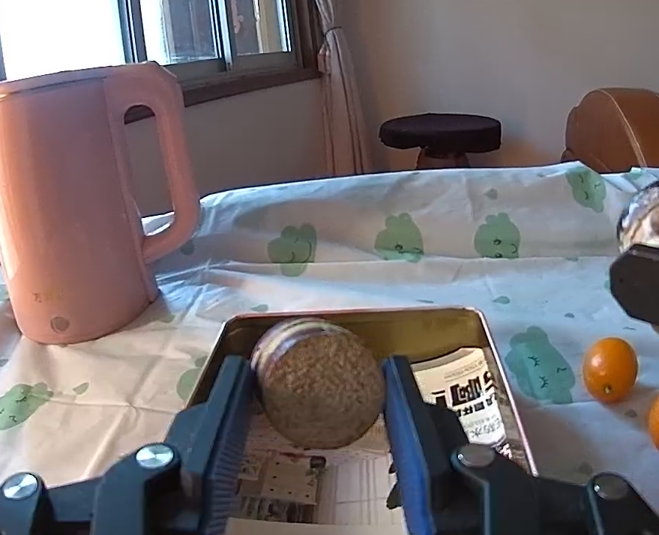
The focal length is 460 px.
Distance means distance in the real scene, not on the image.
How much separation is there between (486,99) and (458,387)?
241.1 centimetres

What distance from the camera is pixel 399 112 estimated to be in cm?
250.5

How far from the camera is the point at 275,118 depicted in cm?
194.8

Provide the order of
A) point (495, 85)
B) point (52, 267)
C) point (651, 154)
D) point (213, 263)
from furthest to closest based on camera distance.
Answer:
point (495, 85)
point (651, 154)
point (213, 263)
point (52, 267)

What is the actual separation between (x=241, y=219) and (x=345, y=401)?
1.127 ft

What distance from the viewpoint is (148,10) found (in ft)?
4.29

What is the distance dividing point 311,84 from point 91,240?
2104mm

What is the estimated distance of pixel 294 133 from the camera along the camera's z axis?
2.10 metres

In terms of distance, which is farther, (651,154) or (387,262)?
(651,154)

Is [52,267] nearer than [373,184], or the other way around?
[52,267]

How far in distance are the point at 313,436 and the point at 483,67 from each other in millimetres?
2545

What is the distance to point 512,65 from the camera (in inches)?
85.22

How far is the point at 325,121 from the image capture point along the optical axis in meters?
2.35

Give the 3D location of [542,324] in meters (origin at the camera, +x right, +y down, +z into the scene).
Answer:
(0.154, 0.042, 0.305)

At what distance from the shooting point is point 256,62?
1.90 m

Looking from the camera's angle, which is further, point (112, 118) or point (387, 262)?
point (387, 262)

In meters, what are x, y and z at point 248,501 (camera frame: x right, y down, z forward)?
(-0.038, 0.112, 0.196)

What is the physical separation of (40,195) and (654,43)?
2.72 m

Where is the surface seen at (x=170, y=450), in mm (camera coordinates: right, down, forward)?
(-30, 35, 78)

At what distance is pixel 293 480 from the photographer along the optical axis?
0.21 meters

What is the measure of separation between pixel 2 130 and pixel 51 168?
0.05 meters

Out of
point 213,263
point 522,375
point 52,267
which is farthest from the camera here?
point 213,263

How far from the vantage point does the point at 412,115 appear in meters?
2.48
